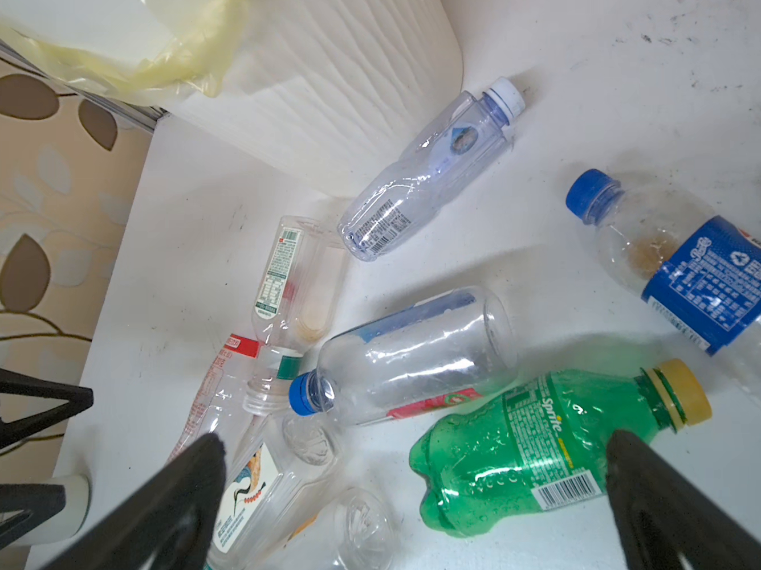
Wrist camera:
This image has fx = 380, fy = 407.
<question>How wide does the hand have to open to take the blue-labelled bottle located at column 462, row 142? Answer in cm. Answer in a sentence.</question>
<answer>A grasp on the blue-labelled bottle located at column 462, row 142 requires a jaw opening of about 5.5 centimeters.</answer>
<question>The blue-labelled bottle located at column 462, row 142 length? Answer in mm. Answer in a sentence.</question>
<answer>The length of the blue-labelled bottle located at column 462, row 142 is about 182 millimeters.</answer>
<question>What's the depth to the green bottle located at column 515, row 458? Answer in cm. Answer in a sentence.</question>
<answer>Along the camera's viewing axis, the green bottle located at column 515, row 458 is 20.4 centimeters out.</answer>
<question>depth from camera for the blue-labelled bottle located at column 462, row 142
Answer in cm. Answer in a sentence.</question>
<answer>The distance from the camera to the blue-labelled bottle located at column 462, row 142 is 30.3 centimeters.</answer>
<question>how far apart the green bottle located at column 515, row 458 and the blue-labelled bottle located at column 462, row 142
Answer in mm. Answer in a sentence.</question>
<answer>The vector from the green bottle located at column 515, row 458 to the blue-labelled bottle located at column 462, row 142 has a length of 206 millimeters.</answer>
